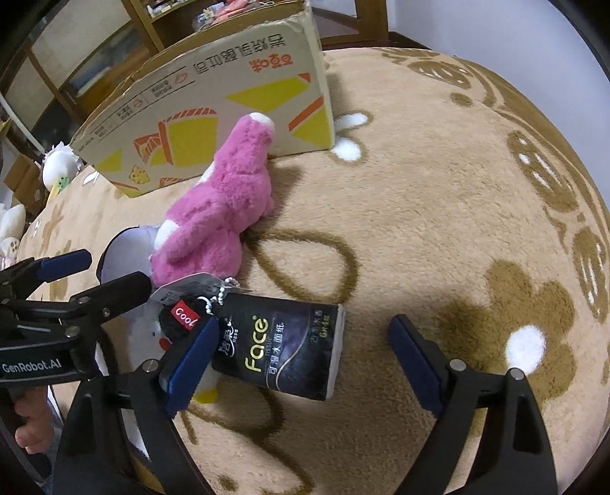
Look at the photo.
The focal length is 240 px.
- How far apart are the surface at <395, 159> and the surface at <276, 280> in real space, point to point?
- About 11.8cm, straight-line.
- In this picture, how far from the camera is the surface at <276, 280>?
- That's 13.7cm.
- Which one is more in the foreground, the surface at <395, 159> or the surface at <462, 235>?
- The surface at <462, 235>.
